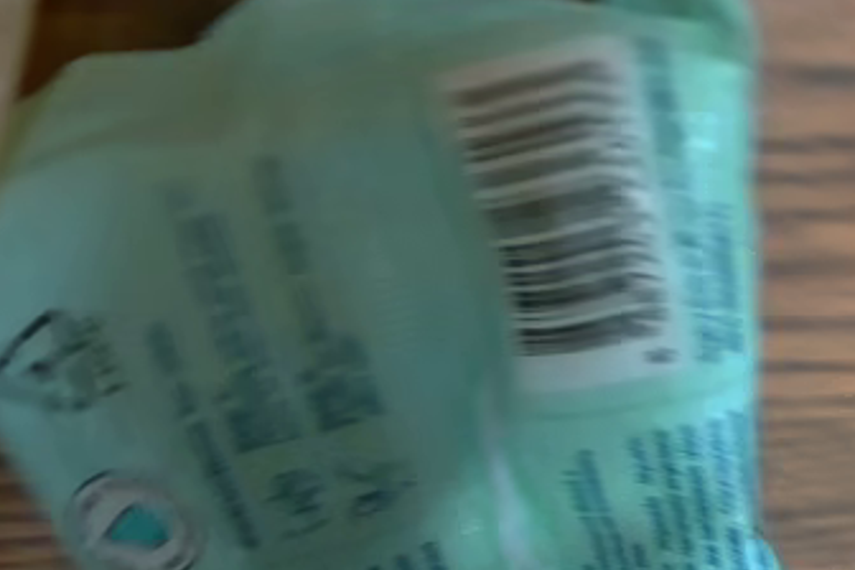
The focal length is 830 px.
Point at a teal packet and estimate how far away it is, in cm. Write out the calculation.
Location: (349, 352)
Edge pixels: (21, 475), (753, 388)
Size in the image = sqrt((753 - 21)^2 + (475 - 388)^2) = 737 px
Actual size: about 8.7 cm
Depth = focal length * actual size / size in the image = 830 * 8.7 / 737 = 9.8 cm
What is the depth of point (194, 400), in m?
0.091
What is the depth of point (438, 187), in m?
0.087
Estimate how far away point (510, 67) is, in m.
0.084
